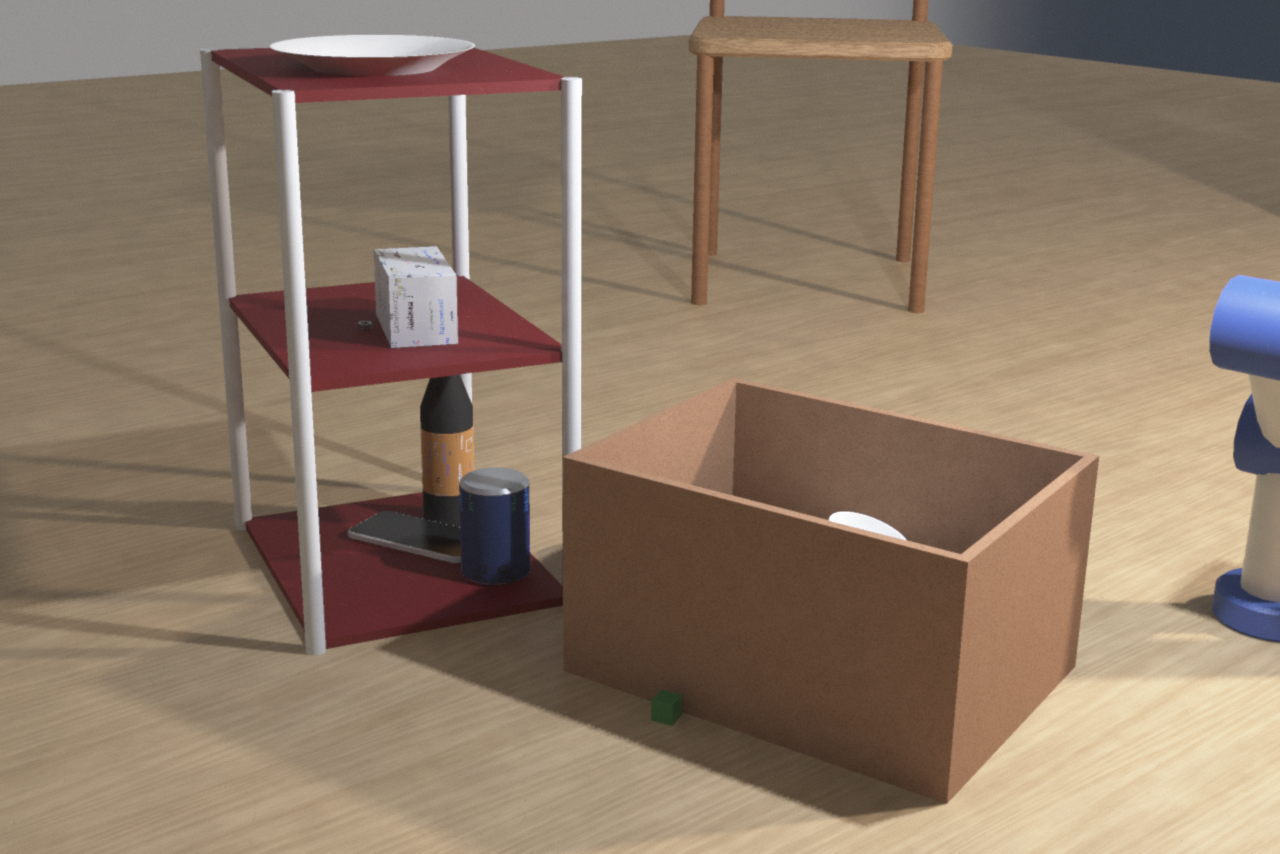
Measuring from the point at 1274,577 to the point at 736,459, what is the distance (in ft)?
1.838

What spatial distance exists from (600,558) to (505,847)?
30.9 centimetres

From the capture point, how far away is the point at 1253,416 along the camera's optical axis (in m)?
1.612

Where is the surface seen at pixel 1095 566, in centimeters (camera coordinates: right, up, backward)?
(50.9, -15.6, -181.1)

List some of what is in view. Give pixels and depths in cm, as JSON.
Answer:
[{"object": "plate", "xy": [372, 49], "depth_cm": 163.7}, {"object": "can", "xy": [495, 526], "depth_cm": 168.9}]

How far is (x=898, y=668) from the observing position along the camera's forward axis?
4.401 ft

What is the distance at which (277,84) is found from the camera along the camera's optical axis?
4.777ft

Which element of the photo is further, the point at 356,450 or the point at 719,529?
the point at 356,450

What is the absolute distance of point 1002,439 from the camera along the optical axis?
155.1 centimetres

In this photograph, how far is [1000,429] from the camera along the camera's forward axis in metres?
2.245

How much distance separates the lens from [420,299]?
5.253ft

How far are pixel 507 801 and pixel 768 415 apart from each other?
1.762ft

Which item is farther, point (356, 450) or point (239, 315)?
point (356, 450)

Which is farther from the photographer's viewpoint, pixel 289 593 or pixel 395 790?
pixel 289 593

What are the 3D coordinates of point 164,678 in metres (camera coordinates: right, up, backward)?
(-0.451, -0.239, -1.537)

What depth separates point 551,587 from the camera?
1715 millimetres

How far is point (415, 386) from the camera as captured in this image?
239.2cm

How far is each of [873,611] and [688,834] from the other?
0.775 feet
